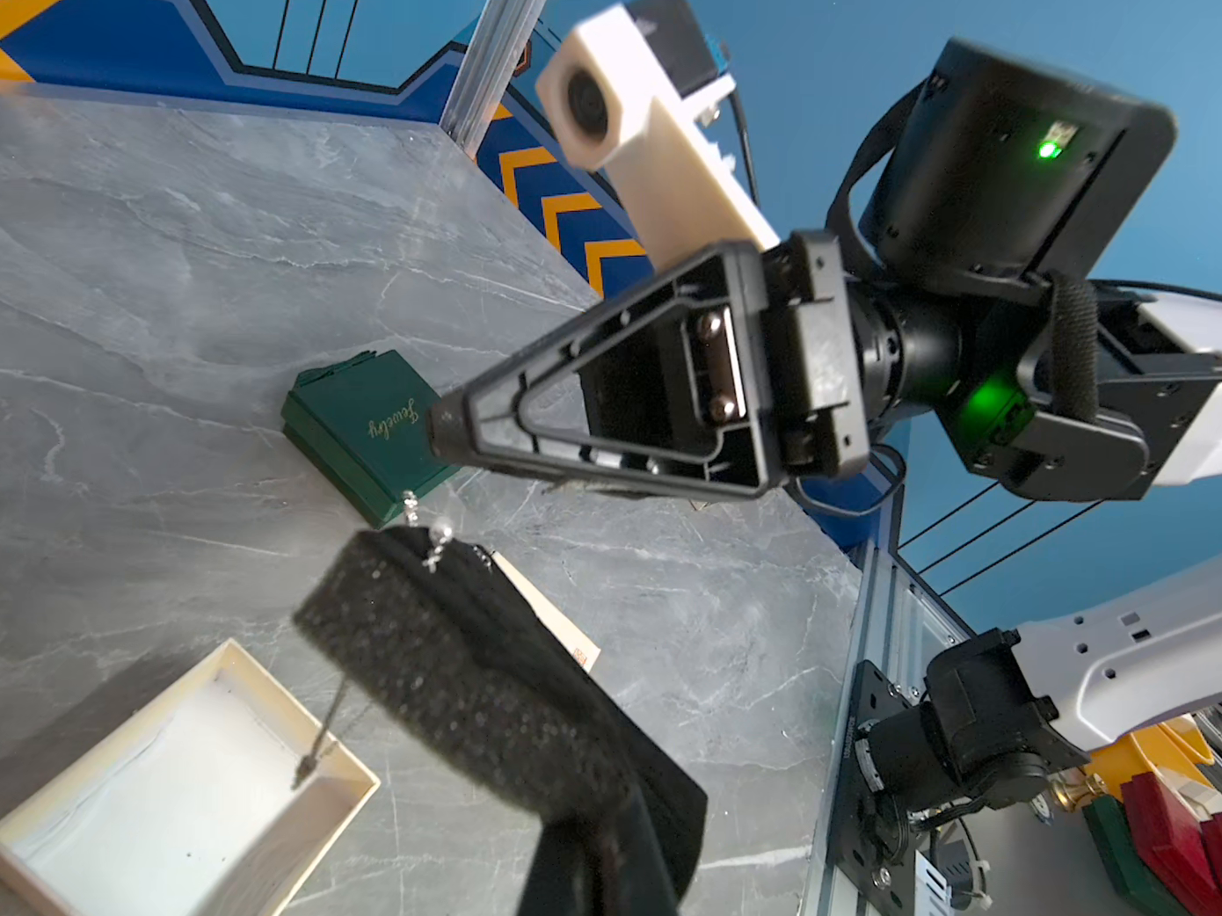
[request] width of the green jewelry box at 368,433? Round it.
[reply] I'd say 10 cm.
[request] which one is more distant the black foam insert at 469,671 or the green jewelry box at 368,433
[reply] The green jewelry box is further away.
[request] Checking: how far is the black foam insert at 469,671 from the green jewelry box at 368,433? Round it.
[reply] It comes to 29 cm.
